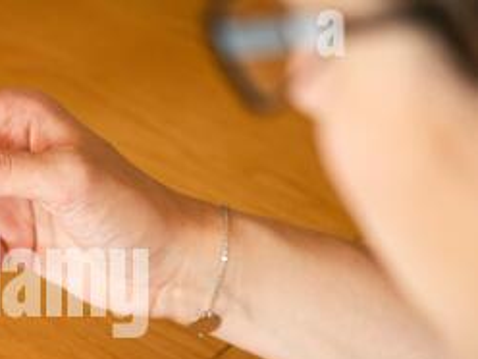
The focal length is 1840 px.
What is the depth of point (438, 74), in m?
0.535
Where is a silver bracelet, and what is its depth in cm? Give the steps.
Location: (211, 313)
Endpoints: (203, 336), (230, 209)
Apparent span = sqrt((230 - 203)**2 + (336 - 209)**2) = 130 px
Physical span ~ 5.6 cm
Distance = focal length * physical span / apparent span = 1840 * 5.6 / 130 = 79.3 cm
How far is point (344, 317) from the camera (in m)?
0.781
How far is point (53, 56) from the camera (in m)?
0.952
